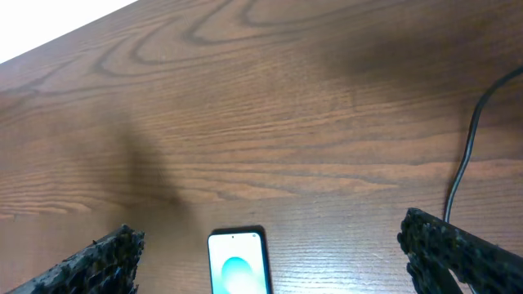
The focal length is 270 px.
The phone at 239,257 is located 23.9cm from the end effector's fingertips.
